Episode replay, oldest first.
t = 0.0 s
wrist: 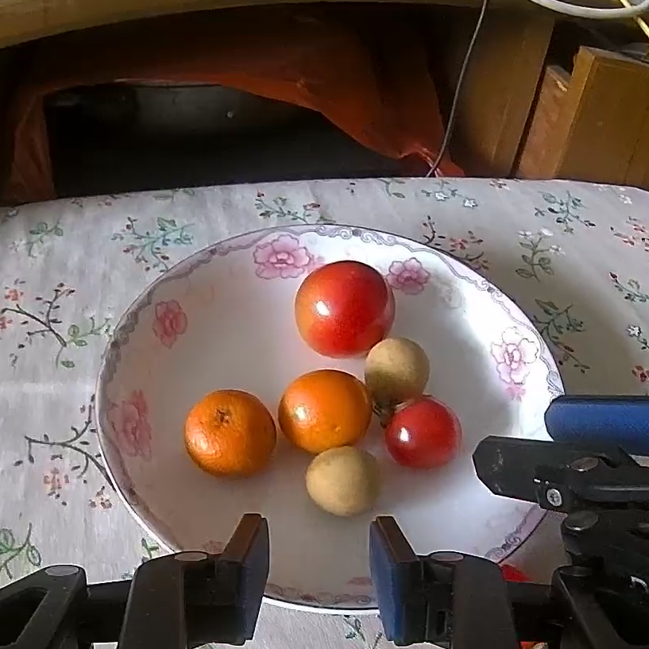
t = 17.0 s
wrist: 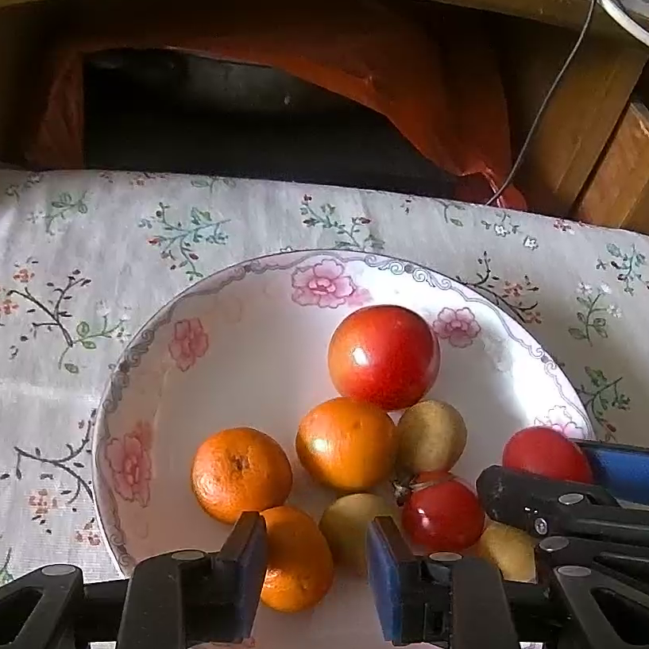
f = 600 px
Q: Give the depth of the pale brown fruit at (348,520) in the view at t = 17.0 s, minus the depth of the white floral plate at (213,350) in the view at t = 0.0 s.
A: -69 mm
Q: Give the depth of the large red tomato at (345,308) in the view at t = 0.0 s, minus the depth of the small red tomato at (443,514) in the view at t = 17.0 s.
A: 45 mm
